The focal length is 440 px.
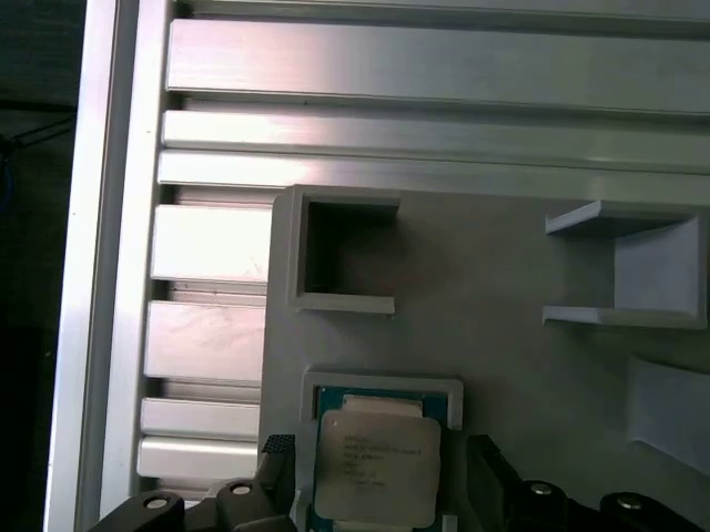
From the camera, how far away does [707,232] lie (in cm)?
13.4

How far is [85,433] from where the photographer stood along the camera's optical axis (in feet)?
0.580

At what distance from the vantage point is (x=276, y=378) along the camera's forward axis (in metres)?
0.169

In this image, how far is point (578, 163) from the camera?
0.178 m

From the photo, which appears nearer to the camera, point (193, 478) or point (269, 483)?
point (269, 483)

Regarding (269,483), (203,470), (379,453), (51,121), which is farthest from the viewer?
(51,121)

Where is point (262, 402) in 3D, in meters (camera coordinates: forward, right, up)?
(0.168, -0.035, -0.051)

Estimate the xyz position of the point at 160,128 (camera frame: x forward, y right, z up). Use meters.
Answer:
(0.183, -0.080, 0.060)

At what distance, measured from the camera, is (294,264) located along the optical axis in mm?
132

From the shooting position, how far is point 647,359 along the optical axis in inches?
6.58

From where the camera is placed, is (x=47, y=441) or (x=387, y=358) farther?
(x=47, y=441)

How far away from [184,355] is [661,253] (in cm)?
17.8

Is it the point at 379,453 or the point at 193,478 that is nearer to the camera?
the point at 379,453

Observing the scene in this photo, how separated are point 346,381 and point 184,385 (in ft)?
0.233

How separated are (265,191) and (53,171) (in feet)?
3.678

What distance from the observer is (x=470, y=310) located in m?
0.169

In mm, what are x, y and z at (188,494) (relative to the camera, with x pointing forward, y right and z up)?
(178, -67, -92)

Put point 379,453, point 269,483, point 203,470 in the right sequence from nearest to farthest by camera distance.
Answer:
1. point 269,483
2. point 379,453
3. point 203,470

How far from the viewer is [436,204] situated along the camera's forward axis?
0.565 feet

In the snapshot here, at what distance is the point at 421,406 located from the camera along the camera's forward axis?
15.7 centimetres

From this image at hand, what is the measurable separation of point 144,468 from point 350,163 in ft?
0.489

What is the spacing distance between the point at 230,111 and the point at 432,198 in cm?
9.2

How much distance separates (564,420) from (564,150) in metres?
0.108
